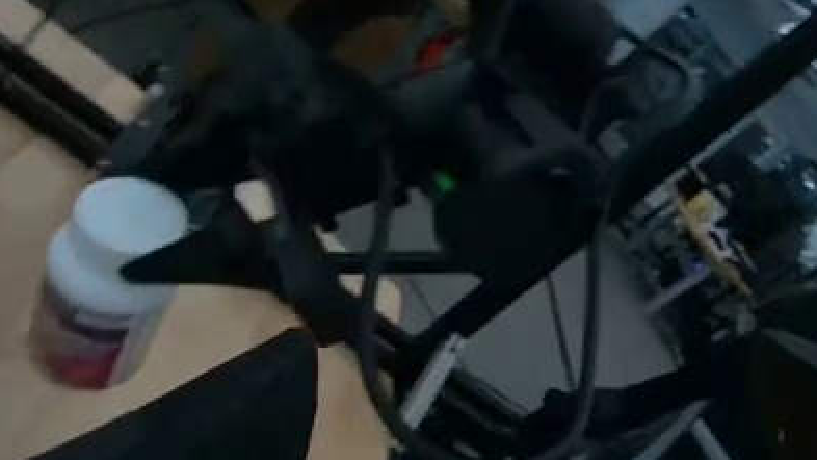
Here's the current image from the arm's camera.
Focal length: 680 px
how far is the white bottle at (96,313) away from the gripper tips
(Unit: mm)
Approx. 300mm

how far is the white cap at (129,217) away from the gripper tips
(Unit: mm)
Approx. 292mm

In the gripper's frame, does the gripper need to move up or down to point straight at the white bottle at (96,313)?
Down

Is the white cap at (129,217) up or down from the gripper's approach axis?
Down

